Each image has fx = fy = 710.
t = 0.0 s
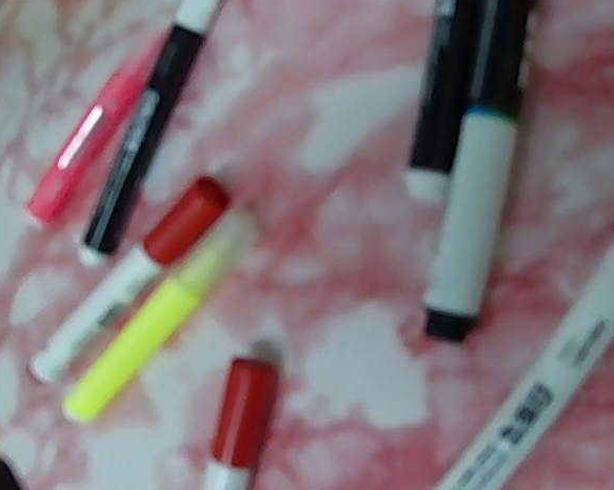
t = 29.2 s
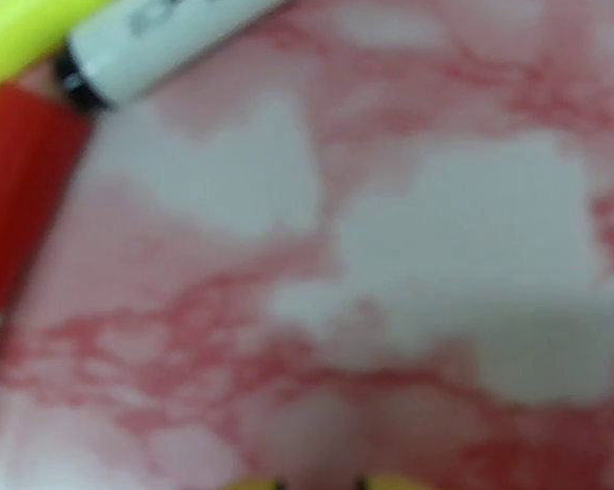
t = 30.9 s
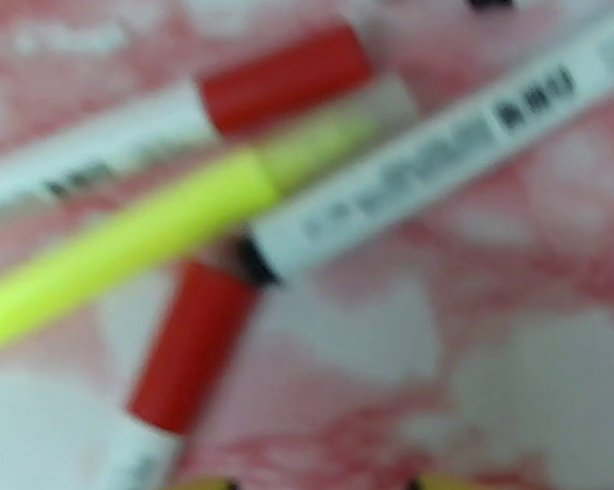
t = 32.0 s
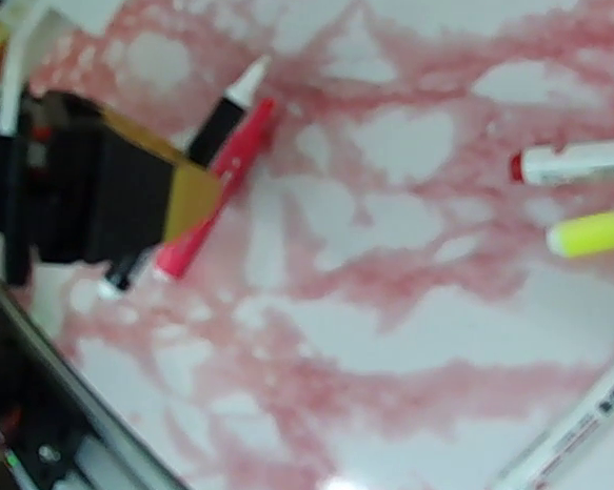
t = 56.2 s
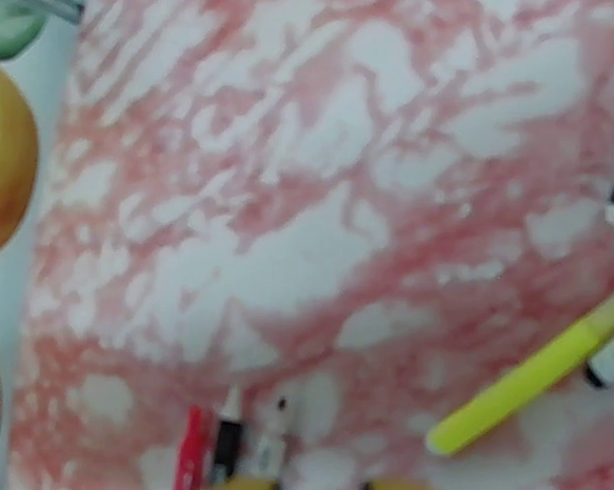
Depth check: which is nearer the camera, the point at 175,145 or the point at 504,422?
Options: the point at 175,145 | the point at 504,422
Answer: the point at 504,422
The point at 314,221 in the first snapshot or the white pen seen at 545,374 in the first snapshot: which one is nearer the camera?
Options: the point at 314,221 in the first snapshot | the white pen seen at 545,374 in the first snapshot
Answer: the white pen seen at 545,374 in the first snapshot
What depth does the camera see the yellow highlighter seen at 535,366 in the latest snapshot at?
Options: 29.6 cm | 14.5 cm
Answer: 29.6 cm
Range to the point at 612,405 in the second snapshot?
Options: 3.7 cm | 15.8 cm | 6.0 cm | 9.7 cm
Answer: 9.7 cm
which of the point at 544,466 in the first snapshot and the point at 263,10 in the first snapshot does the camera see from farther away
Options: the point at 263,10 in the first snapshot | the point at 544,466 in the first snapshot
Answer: the point at 263,10 in the first snapshot
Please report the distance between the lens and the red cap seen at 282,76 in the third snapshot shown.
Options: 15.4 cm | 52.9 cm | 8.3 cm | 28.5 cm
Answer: 15.4 cm
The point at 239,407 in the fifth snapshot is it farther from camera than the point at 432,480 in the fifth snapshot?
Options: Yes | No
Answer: Yes
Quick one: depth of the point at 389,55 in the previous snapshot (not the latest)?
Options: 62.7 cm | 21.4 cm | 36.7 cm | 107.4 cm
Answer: 36.7 cm
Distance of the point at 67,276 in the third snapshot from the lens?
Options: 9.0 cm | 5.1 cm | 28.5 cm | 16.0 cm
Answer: 16.0 cm
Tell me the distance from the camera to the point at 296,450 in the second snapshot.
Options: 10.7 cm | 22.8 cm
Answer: 10.7 cm
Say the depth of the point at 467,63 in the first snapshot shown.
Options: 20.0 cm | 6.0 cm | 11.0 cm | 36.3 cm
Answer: 20.0 cm
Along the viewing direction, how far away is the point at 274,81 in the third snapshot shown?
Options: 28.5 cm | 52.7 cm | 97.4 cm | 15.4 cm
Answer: 15.4 cm
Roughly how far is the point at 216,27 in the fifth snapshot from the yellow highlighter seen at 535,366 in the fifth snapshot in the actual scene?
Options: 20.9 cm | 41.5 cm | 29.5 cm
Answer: 41.5 cm
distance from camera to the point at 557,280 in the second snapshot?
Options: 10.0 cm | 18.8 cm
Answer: 10.0 cm
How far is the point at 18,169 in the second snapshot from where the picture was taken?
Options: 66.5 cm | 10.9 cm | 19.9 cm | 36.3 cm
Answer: 10.9 cm
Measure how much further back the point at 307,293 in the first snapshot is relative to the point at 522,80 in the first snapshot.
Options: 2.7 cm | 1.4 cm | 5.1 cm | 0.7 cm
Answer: 5.1 cm
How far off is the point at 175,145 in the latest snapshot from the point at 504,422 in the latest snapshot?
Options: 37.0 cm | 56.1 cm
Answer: 37.0 cm
